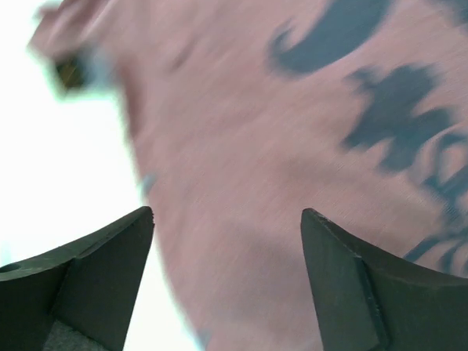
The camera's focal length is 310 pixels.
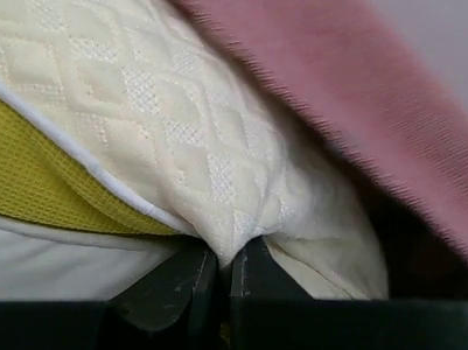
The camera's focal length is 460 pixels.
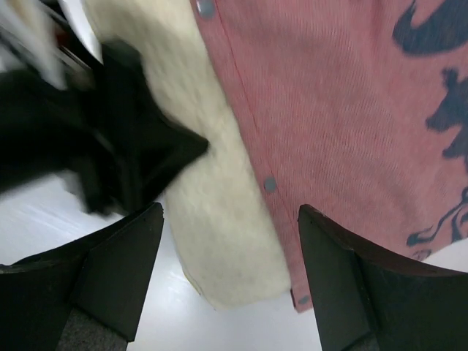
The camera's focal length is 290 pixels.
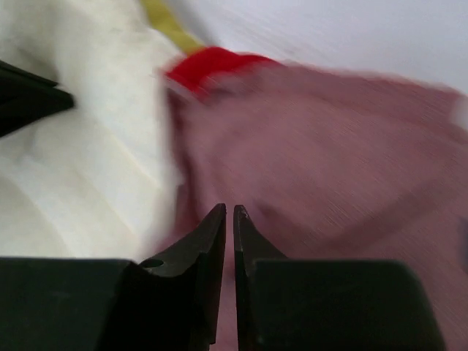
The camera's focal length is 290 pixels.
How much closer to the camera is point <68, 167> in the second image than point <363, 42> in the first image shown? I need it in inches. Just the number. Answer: 5.0
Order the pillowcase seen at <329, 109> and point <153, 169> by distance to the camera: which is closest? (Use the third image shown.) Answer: point <153, 169>
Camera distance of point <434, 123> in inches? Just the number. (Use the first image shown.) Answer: 8.6
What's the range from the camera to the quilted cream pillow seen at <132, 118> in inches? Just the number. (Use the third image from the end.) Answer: 4.2
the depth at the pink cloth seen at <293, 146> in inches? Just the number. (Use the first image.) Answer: 9.6
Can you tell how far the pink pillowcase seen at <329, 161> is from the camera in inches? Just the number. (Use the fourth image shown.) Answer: 6.9
